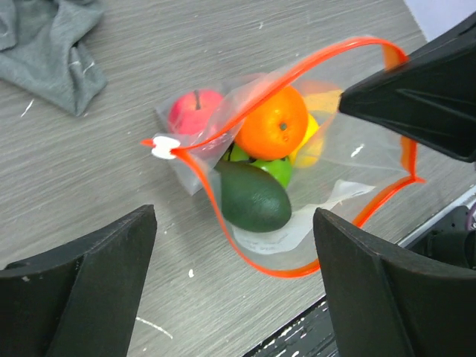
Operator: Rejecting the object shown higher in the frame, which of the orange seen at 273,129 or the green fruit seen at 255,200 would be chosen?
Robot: the green fruit
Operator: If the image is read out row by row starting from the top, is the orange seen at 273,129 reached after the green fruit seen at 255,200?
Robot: no
